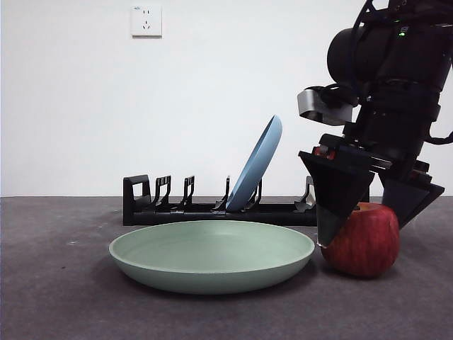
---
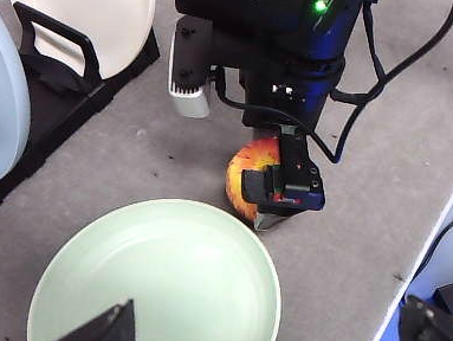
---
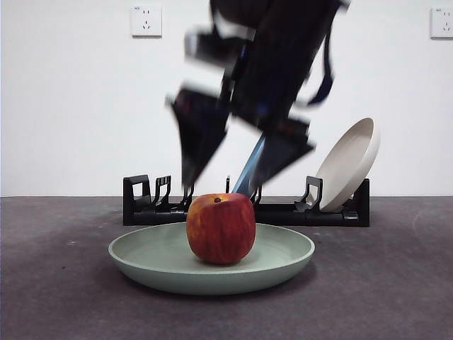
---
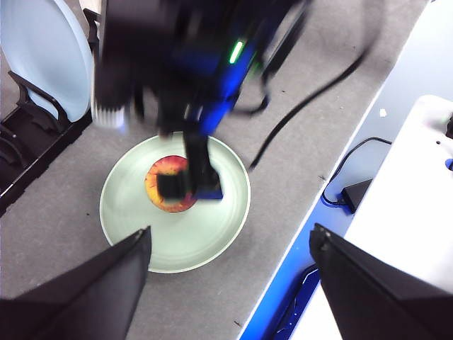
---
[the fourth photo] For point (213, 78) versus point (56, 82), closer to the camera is point (213, 78).
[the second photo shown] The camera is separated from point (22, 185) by fifty-four centimetres.
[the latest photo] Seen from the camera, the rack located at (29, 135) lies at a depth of fifty centimetres.
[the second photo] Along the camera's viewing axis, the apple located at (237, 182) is forty-five centimetres out.
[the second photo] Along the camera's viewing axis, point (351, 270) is forty-six centimetres out.
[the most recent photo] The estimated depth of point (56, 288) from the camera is eight centimetres.
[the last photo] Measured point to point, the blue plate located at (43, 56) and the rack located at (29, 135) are twelve centimetres apart.
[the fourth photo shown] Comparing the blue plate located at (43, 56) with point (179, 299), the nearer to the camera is point (179, 299).
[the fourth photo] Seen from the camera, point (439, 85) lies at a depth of one hundred thirty centimetres.
